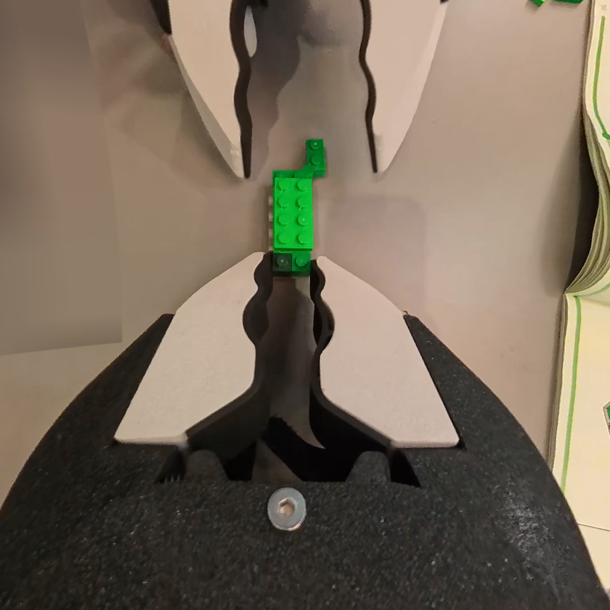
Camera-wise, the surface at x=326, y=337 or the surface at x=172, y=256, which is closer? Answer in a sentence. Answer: It looks like the surface at x=326, y=337 is nearer.
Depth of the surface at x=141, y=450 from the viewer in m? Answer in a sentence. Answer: It's about 0.062 metres away.
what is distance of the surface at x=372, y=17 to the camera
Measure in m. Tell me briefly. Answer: 0.099 metres.
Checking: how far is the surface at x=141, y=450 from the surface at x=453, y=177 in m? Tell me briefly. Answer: About 0.176 metres.
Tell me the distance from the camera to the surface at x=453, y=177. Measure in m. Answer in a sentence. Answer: That's 0.167 metres.
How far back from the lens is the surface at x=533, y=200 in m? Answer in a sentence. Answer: The camera is 0.172 metres from the surface at x=533, y=200.
